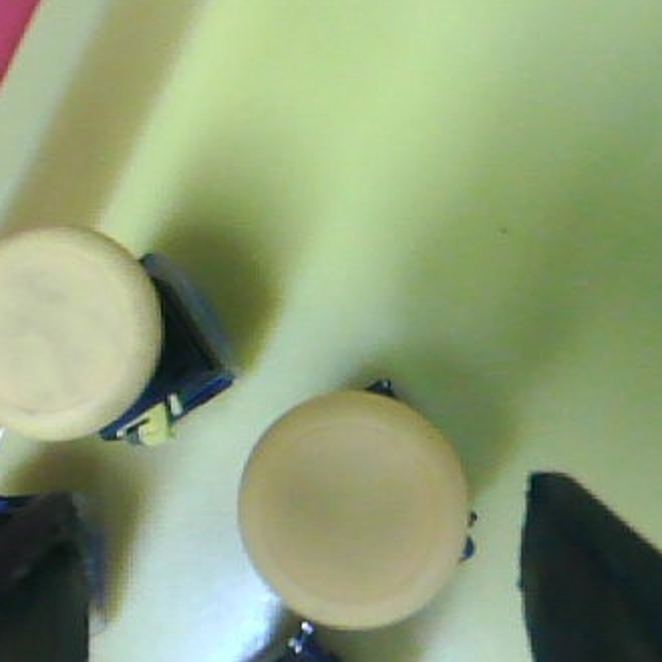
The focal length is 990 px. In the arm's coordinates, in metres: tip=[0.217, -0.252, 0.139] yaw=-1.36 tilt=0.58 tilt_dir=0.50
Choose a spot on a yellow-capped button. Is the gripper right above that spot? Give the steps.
Yellow-capped button: at (353, 491)
Where the gripper would land: (371, 536)
Gap right in the image ≈ -0.003 m
Gap up in the image ≈ 0.007 m
Image right, in the arm's axes = (cos(yaw), sin(yaw)) = (cos(-1.36), sin(-1.36)) = (0.209, -0.978)
Image up, in the arm's axes = (-sin(yaw), cos(yaw)) = (0.978, 0.209)
Move = gap right × image right + gap up × image up = -0.003 × (0.209, -0.978) + 0.007 × (0.978, 0.209) = (0.006, 0.004) m
New position = tip + move = (0.217, -0.252) + (0.006, 0.004) = (0.223, -0.248) m
Distance to move = √(0.006² + 0.004²) = 0.007 m
Lined up (within 0.02 m)? 0.007 < 0.02, so yes
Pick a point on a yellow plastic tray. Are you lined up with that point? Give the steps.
Yellow plastic tray: at (546, 129)
Where the gripper would land: (371, 536)
Gap right in the image ≈ 0.037 m
Gap up in the image ≈ 0.090 m
Image right, in the arm's axes = (cos(yaw), sin(yaw)) = (cos(-1.36), sin(-1.36)) = (0.209, -0.978)
Image up, in the arm's axes = (-sin(yaw), cos(yaw)) = (0.978, 0.209)
Move = gap right × image right + gap up × image up = 0.037 × (0.209, -0.978) + 0.090 × (0.978, 0.209) = (0.096, -0.017) m
New position = tip + move = (0.217, -0.252) + (0.096, -0.017) = (0.313, -0.269) m
Distance to move = √(0.096² + (-0.017)²) = 0.097 m
Lined up (within 0.02 m)? 0.097 ≥ 0.02, so no
